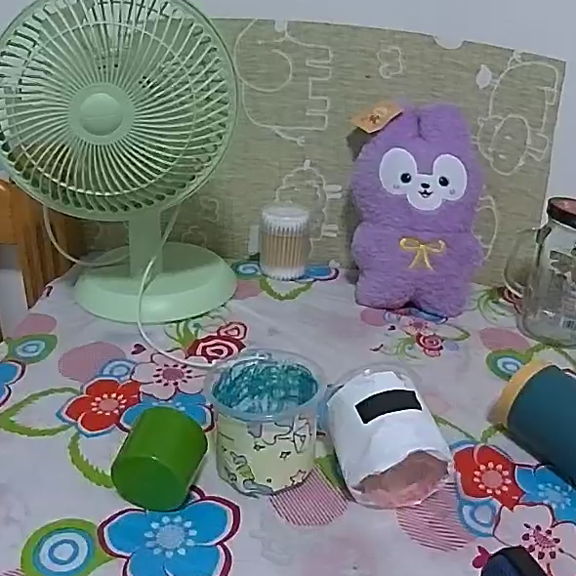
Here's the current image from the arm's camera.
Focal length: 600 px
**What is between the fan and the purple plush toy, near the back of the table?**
A clear container of cotton swabs is between them.

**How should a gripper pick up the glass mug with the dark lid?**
Grip it gently but securely by the handle or around the body, and keep it upright so the glass doesn't break.

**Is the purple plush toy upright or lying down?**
The purple plush toy is upright.

**Let's figure out how wide the green cup at (158, 458) is. Round it. Tell me briefly.**
Just about 0.05 m.

